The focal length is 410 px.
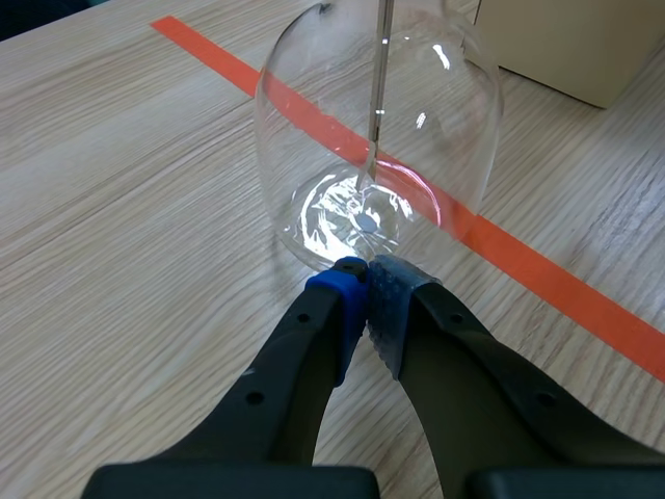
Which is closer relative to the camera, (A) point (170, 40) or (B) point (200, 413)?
(B) point (200, 413)

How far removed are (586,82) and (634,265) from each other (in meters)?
0.120

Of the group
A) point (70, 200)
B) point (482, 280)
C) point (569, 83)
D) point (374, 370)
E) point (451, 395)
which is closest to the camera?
point (451, 395)

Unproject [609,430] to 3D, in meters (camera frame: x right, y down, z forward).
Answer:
(0.048, 0.030, 0.070)

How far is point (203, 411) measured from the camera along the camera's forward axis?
0.151 m

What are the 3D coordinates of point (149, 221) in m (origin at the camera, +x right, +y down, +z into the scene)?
(-0.093, -0.018, 0.202)

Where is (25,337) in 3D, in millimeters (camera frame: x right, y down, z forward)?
(-131, 33, 170)

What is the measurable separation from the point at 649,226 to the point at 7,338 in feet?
0.959

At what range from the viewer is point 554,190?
20.6 cm

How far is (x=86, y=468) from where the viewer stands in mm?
142

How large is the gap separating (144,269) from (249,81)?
14.7 cm

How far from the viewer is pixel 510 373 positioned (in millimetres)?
84

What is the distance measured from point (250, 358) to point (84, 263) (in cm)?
9.5

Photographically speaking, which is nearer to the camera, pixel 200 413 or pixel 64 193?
pixel 200 413

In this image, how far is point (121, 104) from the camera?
0.256 metres

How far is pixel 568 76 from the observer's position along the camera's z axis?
240mm

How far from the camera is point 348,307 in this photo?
0.129 m

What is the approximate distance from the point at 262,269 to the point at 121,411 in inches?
3.06

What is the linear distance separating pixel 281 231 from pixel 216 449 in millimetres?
136

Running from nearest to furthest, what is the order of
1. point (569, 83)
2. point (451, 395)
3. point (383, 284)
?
1. point (451, 395)
2. point (383, 284)
3. point (569, 83)

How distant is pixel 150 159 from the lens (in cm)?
22.7

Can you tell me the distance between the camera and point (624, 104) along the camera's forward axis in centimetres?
24.2

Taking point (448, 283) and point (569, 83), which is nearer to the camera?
point (448, 283)
